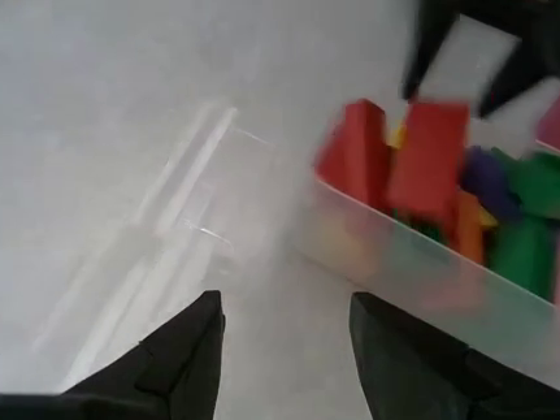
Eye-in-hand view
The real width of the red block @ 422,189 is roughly 1.2 inches.
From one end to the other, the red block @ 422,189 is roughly 2.4 inches.
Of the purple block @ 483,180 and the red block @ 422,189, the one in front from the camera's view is the red block.
